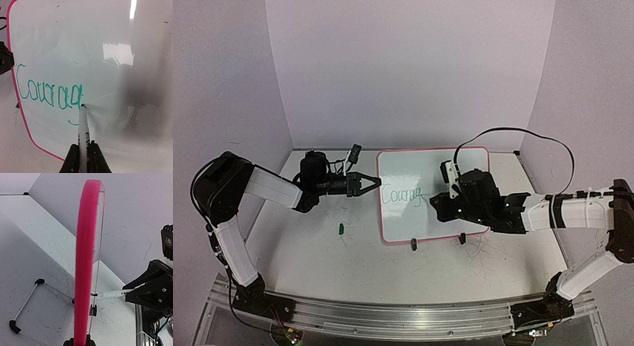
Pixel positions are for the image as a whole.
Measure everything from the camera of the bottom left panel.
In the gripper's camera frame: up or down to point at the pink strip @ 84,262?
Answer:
Up.
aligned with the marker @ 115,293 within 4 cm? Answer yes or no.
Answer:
No.
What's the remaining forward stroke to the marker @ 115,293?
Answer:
About 12.4 cm.
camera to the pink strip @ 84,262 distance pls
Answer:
About 6.1 cm.
